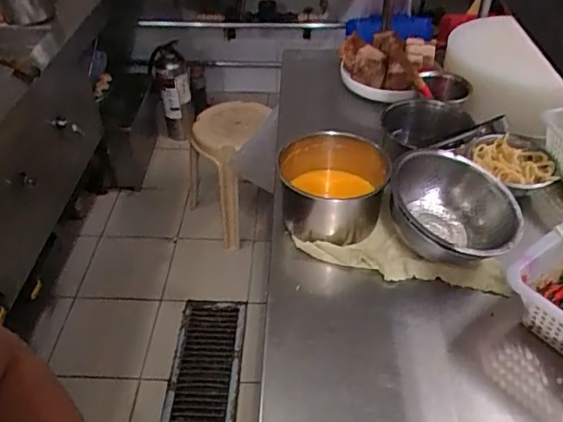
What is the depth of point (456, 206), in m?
0.72
